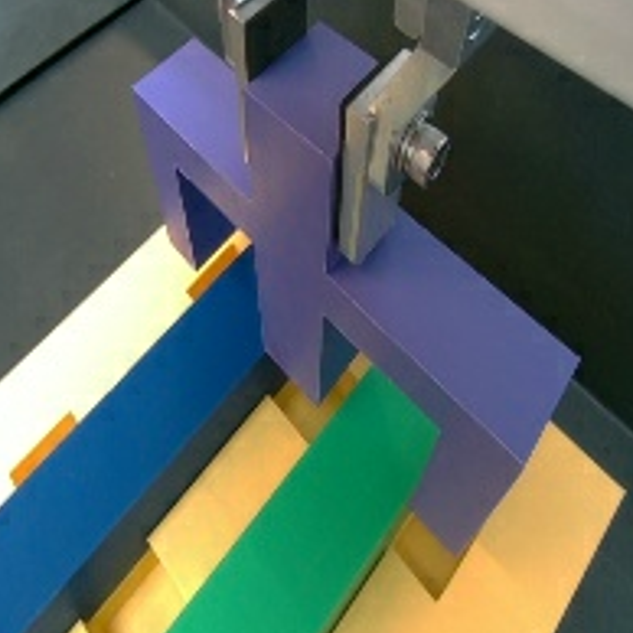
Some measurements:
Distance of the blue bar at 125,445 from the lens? 199 millimetres
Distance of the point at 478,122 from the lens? 277 millimetres
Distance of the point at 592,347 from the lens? 283 millimetres
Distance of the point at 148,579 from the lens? 228 millimetres
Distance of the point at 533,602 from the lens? 203 millimetres
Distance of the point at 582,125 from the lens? 238 millimetres
